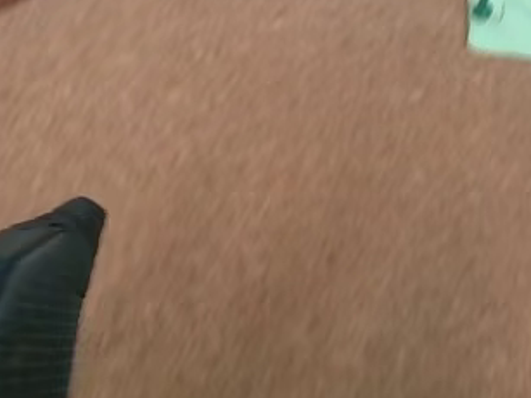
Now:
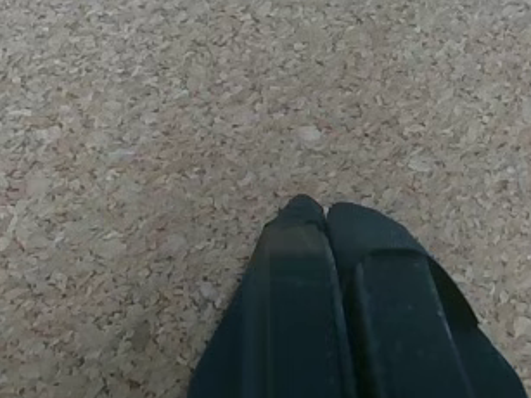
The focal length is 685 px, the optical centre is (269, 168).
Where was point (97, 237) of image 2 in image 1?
[310, 213]
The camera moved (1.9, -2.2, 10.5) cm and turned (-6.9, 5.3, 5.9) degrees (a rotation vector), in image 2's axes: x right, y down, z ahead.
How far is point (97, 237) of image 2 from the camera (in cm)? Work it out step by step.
In image 1: (310, 213)
Lens distortion: small
Corrected for the turn = (310, 213) rotated by (6.9, -5.3, -5.9) degrees = (247, 129)
Shift in x = 247 - 97 = 150 px
Pixels from centre = 247 - 269 = -22 px
Depth = (focal length * move right - pixels from centre * move ahead) / shift = (685 * 1.9 - (-22) * 10.5) / 150 = (1301.5 - (-231)) / 150 = 1532.5 / 150 = 10.2 cm
